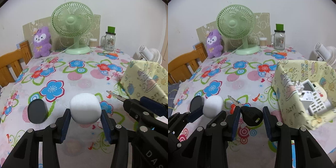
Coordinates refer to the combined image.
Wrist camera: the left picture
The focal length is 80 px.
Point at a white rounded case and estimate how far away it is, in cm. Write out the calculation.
Location: (85, 108)
Edges: (70, 111), (100, 106)
Apparent size = sqrt((100 - 70)^2 + (111 - 106)^2) = 30 px
Actual size: about 4.5 cm
Distance from the camera = focal length * actual size / apparent size = 80 * 4.5 / 30 = 12.0 cm
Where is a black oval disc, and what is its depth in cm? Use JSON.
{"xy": [37, 111], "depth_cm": 16.5}
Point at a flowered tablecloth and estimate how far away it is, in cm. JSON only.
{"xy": [71, 77], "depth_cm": 27.6}
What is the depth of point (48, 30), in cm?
37.8
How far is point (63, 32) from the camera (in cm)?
31.3
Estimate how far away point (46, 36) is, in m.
0.379
